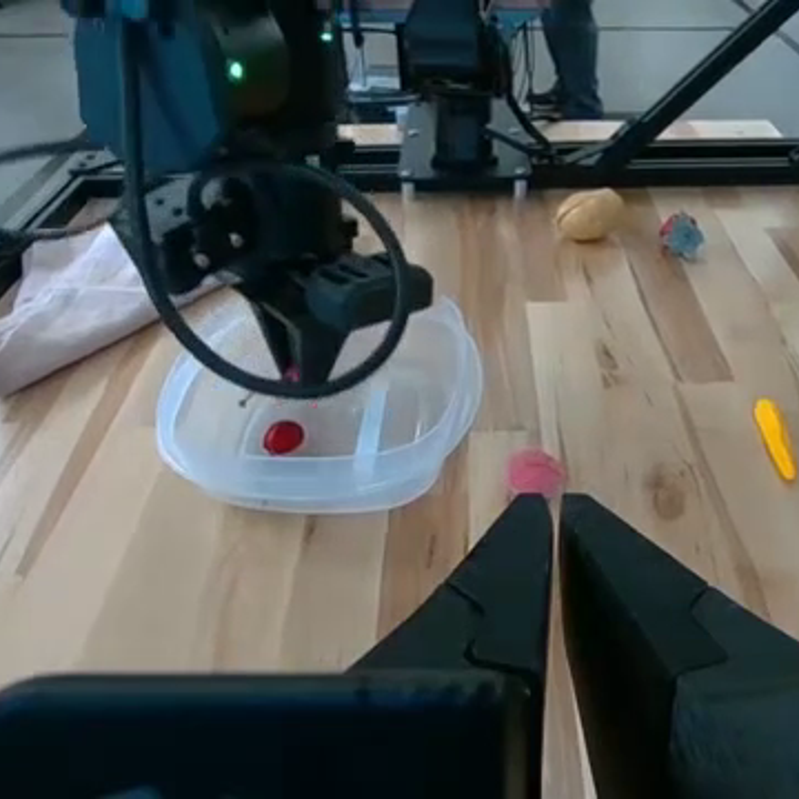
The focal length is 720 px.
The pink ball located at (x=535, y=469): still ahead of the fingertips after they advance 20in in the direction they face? No.
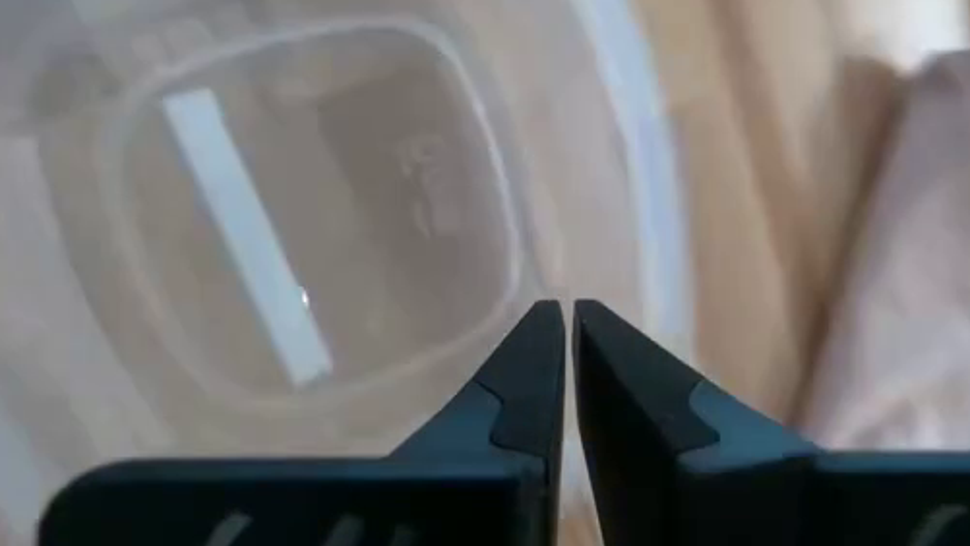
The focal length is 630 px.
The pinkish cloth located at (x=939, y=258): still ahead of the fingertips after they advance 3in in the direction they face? Yes.
